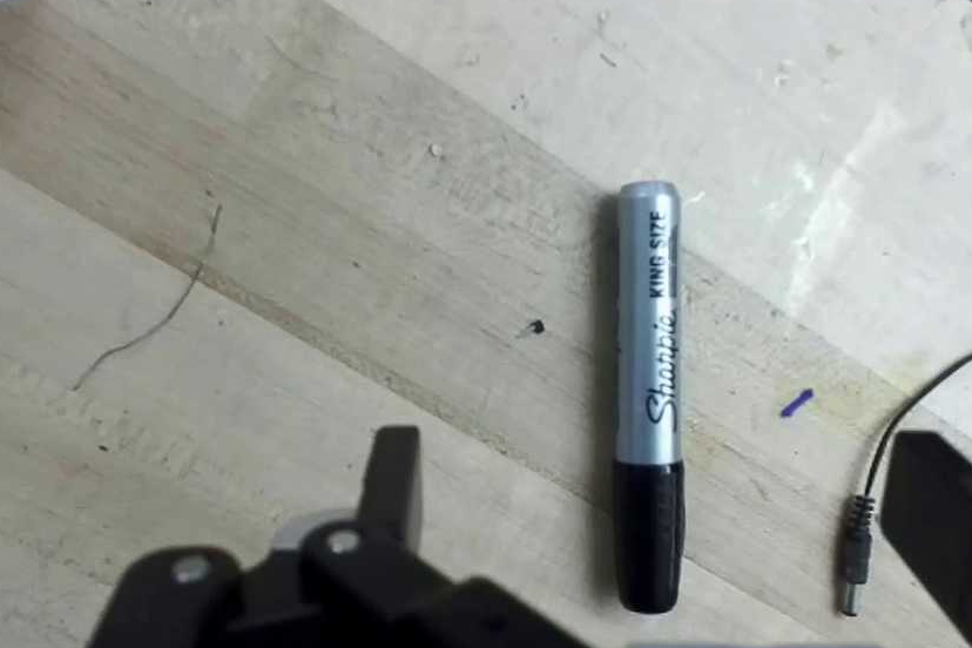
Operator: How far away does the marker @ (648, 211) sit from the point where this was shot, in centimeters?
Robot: 27.3 centimeters
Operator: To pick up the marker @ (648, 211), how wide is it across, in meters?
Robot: 0.019 meters
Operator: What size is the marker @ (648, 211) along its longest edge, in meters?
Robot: 0.140 meters
